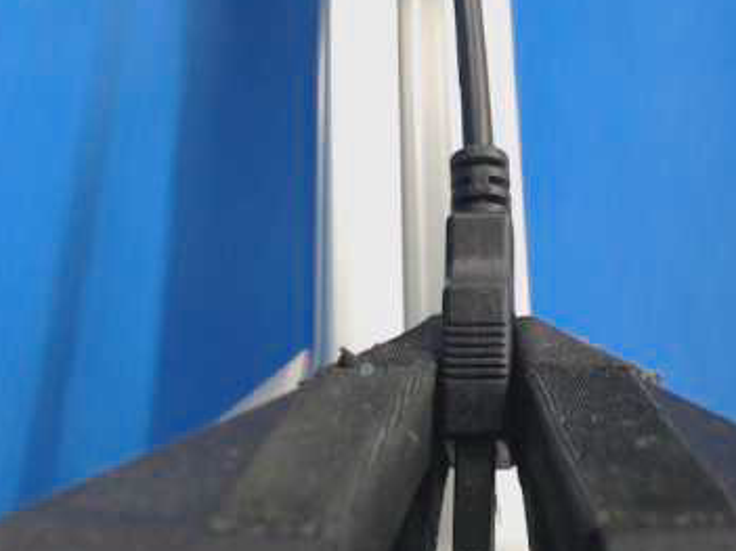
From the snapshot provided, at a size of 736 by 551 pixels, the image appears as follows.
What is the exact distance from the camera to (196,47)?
240 millimetres

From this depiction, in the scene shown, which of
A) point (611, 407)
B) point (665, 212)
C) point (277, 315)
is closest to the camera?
point (611, 407)

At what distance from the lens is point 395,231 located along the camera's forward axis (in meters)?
0.197

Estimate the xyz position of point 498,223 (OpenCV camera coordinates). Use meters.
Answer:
(0.015, -0.006, 0.149)

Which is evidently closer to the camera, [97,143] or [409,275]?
[409,275]

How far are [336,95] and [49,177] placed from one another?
51 mm

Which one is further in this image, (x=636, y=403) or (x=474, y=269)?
(x=474, y=269)

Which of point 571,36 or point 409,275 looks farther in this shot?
point 571,36

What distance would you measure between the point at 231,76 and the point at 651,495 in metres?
0.168

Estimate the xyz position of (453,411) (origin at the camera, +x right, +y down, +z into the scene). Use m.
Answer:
(0.009, 0.014, 0.134)

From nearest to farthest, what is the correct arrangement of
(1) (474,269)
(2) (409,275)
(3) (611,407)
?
(3) (611,407) → (1) (474,269) → (2) (409,275)

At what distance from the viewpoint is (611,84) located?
0.252m

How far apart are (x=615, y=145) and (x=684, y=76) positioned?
0.93 inches

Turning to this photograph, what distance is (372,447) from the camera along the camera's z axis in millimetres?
97

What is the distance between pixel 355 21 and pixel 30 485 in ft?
0.288

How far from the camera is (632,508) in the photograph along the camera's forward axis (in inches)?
3.13

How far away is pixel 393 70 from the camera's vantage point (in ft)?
0.699

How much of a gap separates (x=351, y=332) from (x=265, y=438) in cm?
9.1

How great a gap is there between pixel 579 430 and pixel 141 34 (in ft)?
0.522

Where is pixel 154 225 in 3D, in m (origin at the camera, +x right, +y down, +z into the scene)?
(-0.035, -0.008, 0.221)

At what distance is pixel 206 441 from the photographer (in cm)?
9.6

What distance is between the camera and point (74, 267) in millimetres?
215

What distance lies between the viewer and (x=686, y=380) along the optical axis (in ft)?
0.728
